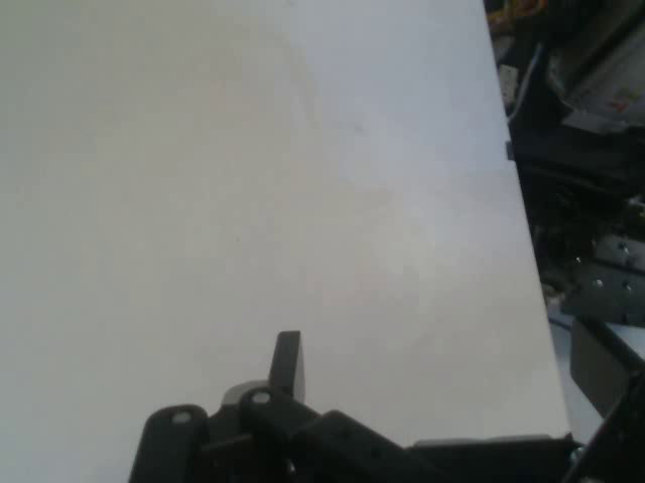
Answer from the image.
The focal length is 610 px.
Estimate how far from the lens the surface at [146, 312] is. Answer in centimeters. 34.1
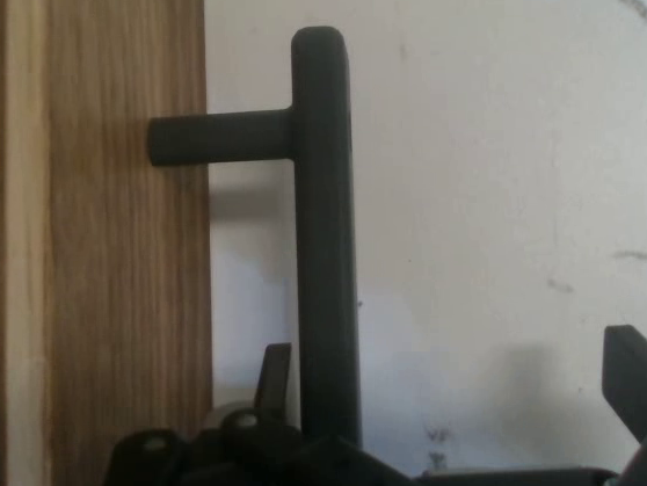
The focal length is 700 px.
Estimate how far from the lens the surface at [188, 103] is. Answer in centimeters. 23.5
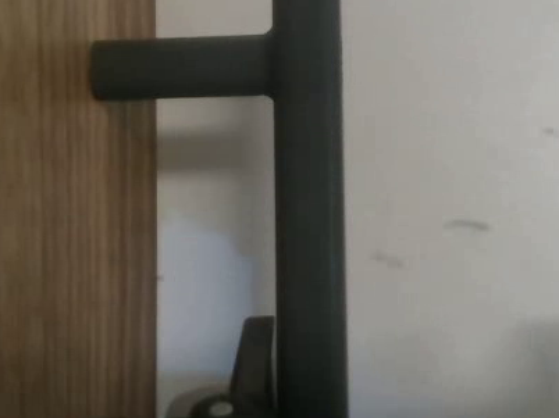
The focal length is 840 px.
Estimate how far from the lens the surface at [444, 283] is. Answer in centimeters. 24.2
